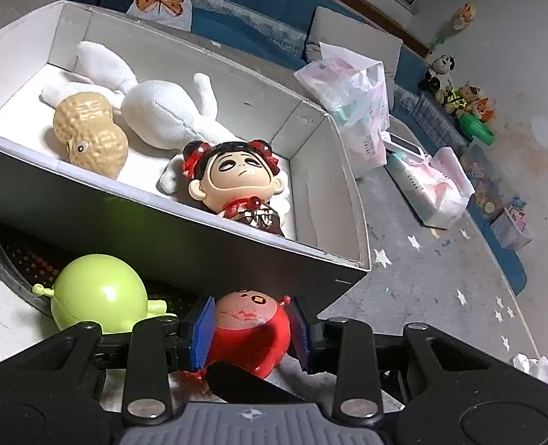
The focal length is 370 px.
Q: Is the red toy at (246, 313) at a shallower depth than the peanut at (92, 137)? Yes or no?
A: Yes
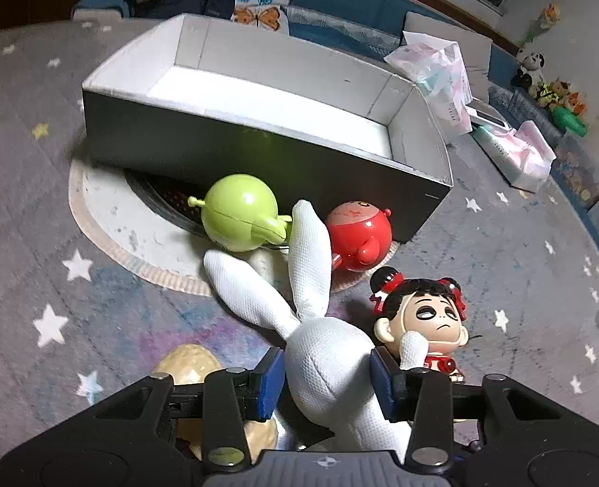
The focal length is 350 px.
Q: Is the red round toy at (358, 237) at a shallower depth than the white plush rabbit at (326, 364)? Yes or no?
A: No
